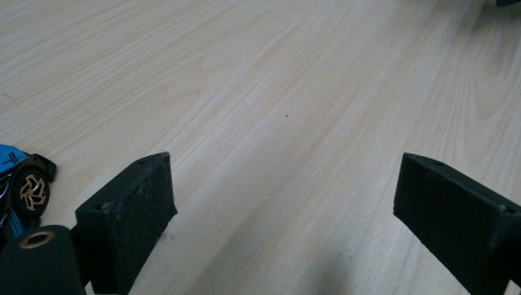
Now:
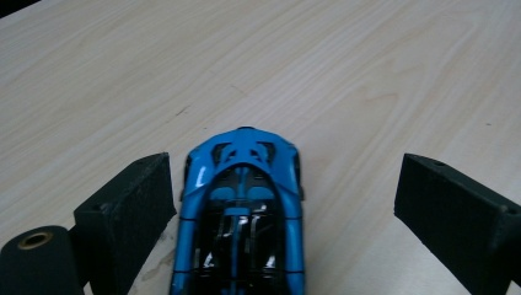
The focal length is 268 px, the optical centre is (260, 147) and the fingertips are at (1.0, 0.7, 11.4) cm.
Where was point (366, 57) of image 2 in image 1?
[178, 55]
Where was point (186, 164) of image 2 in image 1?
out of view
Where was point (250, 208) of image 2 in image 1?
out of view
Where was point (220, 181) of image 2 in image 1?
out of view
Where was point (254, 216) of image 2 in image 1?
out of view
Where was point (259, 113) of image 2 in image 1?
[28, 124]
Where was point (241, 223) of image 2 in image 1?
out of view
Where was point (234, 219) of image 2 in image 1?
out of view
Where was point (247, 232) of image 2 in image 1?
out of view
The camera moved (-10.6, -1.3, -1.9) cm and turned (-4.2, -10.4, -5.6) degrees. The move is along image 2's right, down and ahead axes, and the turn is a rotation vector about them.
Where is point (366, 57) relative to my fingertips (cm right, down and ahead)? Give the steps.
In image 1: (178, 55)
Lens distortion: small
With the camera's turn undone = (178, 55) rotated by (4.2, 10.4, 5.6) degrees = (237, 31)
Parallax in x = 237 - 366 = -129 px
Pixels from centre = 237 - 260 = -23 px
Depth = (focal length * move right - pixels from centre * move ahead) / parallax = (268 * (-10.6) - (-23) * (-1.9)) / (-129) = (-2840.8 - 43.7) / (-129) = -2884.5 / (-129) = 22.4 cm
Right of the camera = (x - centre x) * depth / focal length = (366 - 260) * 22.4 / 268 = 8.9 cm
Down from the camera = (y - centre y) * depth / focal length = (57 - 147) * 22.4 / 268 = -7.5 cm
Offset = (right, down, depth) - fingertips = (8.9, -7.5, 22.4) - (1.0, 0.7, 11.4) = (7.9, -8.2, 11.0) cm
Between the fingers? no
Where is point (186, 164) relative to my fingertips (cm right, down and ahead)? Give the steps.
In image 1: out of view, so can't triangulate
Depth by eye: about 15.5 cm
Right of the camera = (x - centre x) * depth / focal length = (186 - 260) * 15.5 / 268 = -4.3 cm
Down from the camera = (y - centre y) * depth / focal length = (164 - 147) * 15.5 / 268 = 1.0 cm
Offset = (right, down, depth) - fingertips = (-4.3, 1.0, 15.5) - (1.0, 0.7, 11.4) = (-5.3, 0.3, 4.1) cm
Between the fingers? no
